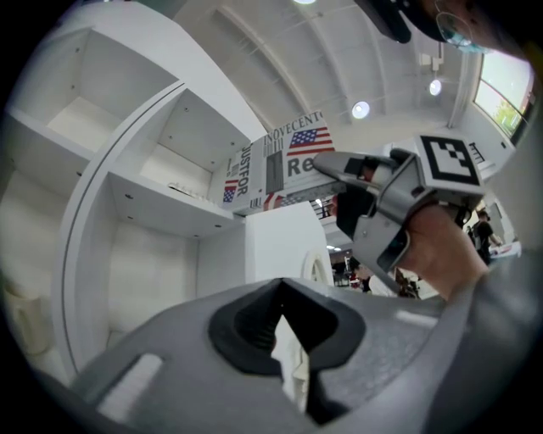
Query: Does the book seen at <280, 165> or pixel <239, 300> sit farther from the camera? Reply in plain English.
Result: I think the book seen at <280, 165>.
Query: Hey, which is nearer the camera, pixel <311, 190> or pixel <237, 180>? Reply in plain English.
Result: Pixel <311, 190> is nearer the lens.
Query: Who is nearer to the camera, pixel <195, 267> or pixel <271, 97>? Reply in plain English.
Result: Should be pixel <195, 267>.
